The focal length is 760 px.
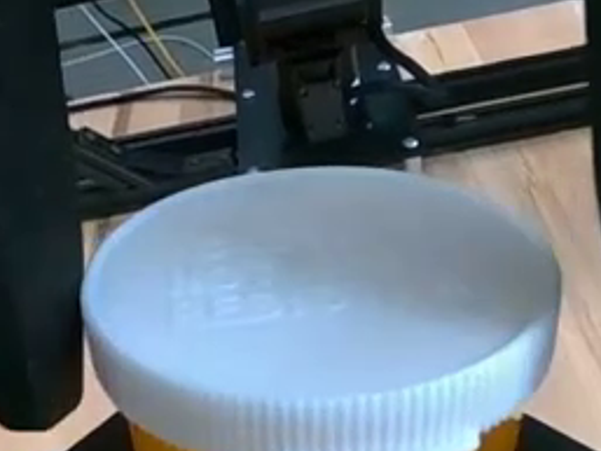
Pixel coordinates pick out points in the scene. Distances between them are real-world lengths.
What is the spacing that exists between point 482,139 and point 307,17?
15.7cm

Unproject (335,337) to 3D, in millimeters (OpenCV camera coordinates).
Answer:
(3, 10, 66)

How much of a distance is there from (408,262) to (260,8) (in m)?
0.383

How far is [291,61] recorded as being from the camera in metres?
0.488

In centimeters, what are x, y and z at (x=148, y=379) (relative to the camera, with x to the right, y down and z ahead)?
(-1.3, 1.3, 6.3)

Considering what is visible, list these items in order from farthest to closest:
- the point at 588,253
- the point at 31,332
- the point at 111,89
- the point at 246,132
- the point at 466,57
1. the point at 111,89
2. the point at 466,57
3. the point at 246,132
4. the point at 588,253
5. the point at 31,332

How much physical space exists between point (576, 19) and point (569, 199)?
21.7 centimetres

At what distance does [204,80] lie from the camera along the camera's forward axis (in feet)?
2.149

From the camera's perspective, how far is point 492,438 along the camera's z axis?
0.070 meters

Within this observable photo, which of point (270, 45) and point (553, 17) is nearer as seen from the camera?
point (270, 45)

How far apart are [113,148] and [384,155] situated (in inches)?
7.44

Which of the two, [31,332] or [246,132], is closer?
[31,332]

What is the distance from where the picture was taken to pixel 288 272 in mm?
75

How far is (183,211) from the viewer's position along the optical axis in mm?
86

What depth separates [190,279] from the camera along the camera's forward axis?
0.074 metres

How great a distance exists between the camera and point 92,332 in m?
0.069

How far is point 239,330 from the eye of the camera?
6.7 cm

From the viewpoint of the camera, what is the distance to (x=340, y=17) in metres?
0.451

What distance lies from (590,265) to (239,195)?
1.254ft

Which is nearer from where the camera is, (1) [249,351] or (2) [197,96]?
(1) [249,351]

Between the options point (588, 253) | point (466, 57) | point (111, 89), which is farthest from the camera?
point (111, 89)

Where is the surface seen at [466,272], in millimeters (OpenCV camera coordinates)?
(16, 5, 74)
